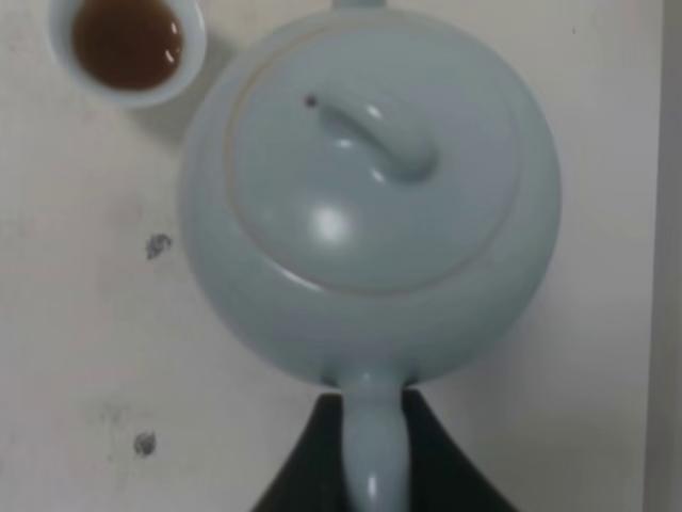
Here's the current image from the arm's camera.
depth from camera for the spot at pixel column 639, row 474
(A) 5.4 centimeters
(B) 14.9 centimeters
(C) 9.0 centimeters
C
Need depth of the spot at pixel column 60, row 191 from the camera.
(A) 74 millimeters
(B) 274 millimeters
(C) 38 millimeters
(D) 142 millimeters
B
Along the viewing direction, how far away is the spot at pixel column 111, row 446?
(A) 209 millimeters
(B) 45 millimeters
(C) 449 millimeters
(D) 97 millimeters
D
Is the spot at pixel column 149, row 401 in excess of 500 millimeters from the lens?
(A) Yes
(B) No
B
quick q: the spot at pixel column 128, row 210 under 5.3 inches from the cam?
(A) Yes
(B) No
B
